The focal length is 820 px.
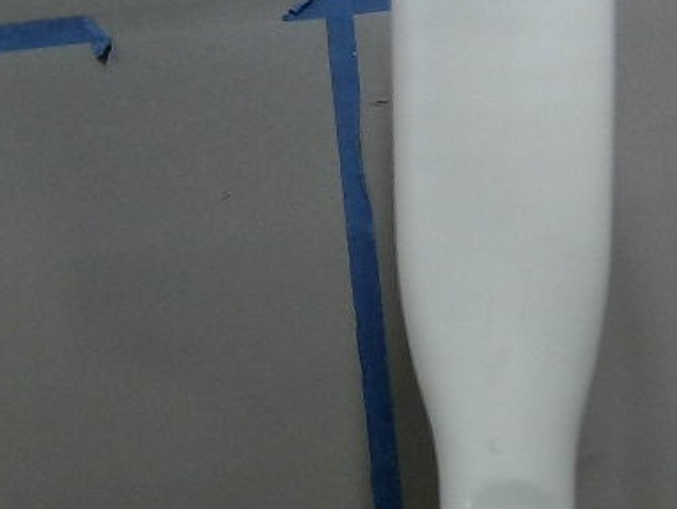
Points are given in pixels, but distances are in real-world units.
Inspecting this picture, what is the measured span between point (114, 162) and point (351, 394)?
11.8cm

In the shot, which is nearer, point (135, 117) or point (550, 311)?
point (550, 311)

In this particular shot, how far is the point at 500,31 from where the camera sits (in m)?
0.131

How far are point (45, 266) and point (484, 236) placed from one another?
21.2 cm

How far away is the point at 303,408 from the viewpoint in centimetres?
29.1

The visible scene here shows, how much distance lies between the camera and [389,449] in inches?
11.32

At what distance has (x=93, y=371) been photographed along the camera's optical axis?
0.299m

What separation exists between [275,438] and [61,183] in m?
0.118

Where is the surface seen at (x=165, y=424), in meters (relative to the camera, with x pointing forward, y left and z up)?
(0.295, 0.060, -0.059)

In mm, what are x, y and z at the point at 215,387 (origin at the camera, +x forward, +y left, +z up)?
(294, 43, -47)

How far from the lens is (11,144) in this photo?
1.001 ft

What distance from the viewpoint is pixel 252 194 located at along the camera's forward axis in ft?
0.973

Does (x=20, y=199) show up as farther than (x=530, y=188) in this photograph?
Yes

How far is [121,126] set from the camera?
0.302 metres

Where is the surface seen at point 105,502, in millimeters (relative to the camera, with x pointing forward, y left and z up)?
(296, 80, -86)

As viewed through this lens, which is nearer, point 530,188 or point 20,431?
point 530,188

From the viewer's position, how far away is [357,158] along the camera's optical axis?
0.963 ft

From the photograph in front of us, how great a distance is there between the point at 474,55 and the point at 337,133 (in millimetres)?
164

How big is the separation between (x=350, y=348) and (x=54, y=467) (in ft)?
0.361

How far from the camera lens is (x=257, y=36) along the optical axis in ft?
0.980

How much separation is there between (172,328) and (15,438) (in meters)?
0.066
